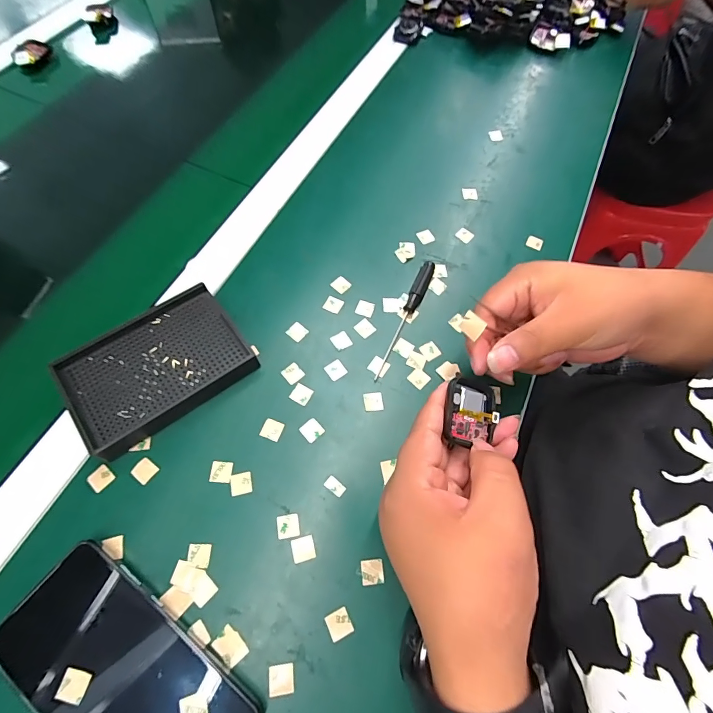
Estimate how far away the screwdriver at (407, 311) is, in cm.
34.8
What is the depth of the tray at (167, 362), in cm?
31.6
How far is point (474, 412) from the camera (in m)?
0.238
